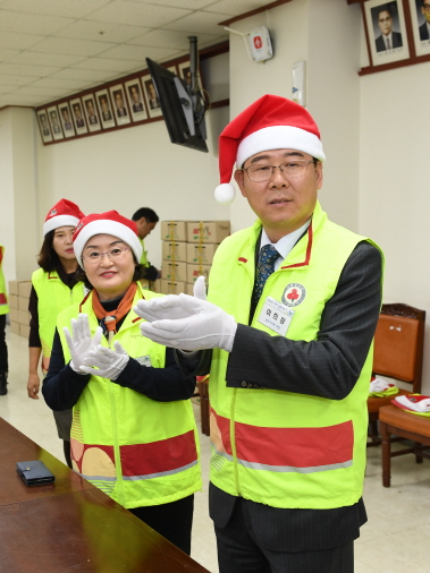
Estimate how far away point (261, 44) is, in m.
4.867
